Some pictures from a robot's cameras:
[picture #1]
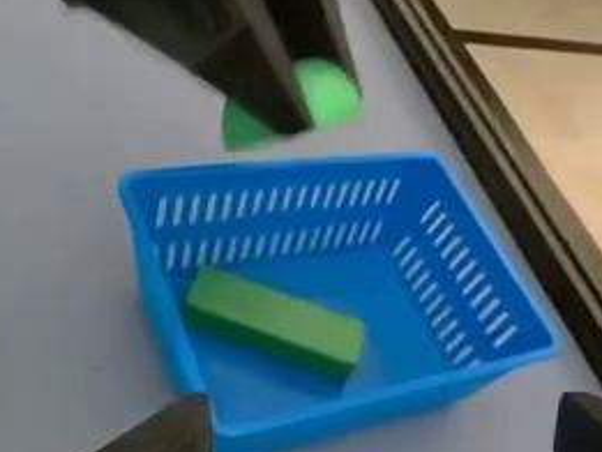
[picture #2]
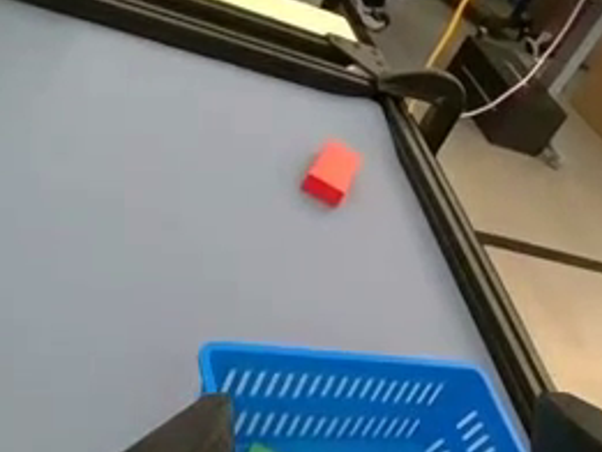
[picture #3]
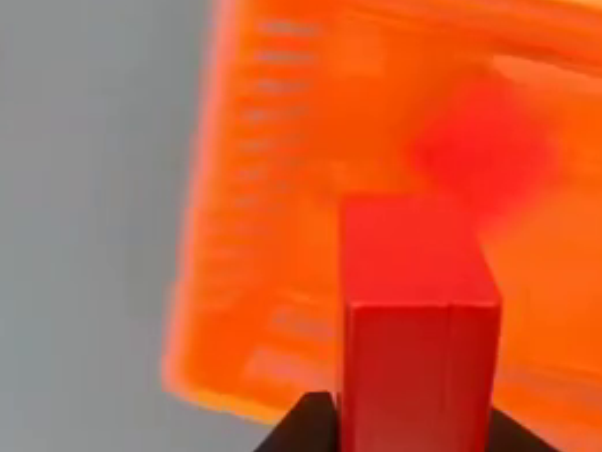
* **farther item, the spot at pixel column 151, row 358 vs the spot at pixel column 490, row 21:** The spot at pixel column 151, row 358
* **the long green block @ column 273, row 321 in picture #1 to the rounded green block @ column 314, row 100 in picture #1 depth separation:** 0.069 meters
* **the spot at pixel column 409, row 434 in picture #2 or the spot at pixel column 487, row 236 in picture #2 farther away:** The spot at pixel column 487, row 236 in picture #2
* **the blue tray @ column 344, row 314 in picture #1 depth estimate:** 0.336 meters
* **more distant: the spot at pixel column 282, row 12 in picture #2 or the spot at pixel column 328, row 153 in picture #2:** The spot at pixel column 282, row 12 in picture #2
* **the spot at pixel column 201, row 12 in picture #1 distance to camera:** 0.221 meters
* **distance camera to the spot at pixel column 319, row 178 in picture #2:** 0.515 meters
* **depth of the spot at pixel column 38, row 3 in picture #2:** 0.556 meters
